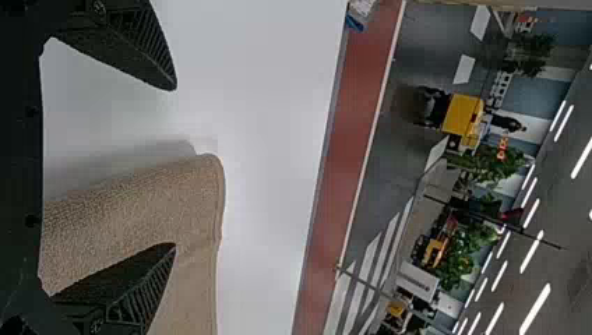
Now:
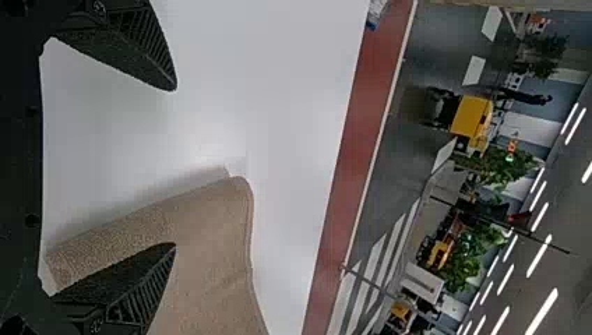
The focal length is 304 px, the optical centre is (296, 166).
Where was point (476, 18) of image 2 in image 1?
[465, 17]
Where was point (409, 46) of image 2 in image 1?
[399, 45]
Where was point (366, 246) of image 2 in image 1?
[360, 245]
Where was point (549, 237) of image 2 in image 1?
[541, 233]
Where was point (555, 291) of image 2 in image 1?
[547, 285]
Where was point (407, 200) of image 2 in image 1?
[400, 198]
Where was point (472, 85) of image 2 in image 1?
[462, 84]
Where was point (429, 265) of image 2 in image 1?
[424, 264]
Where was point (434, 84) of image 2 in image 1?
[425, 83]
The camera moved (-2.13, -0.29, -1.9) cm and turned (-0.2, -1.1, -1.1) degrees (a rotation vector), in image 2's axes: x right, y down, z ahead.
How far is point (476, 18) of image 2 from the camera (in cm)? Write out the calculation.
In image 1: (465, 17)
Lens distortion: small
Corrected for the turn = (465, 17) rotated by (0.2, 1.1, 1.1) degrees = (476, 17)
Shift in y = 17 - 18 = -1 px, too small to triangulate
Depth by eye ≈ 489.3 cm
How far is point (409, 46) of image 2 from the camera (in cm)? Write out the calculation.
In image 1: (399, 45)
Lens distortion: small
Corrected for the turn = (399, 45) rotated by (0.2, 1.1, 1.1) degrees = (408, 45)
Shift in x = 408 - 409 = -1 px, too small to triangulate
Depth by eye ≈ 292.2 cm
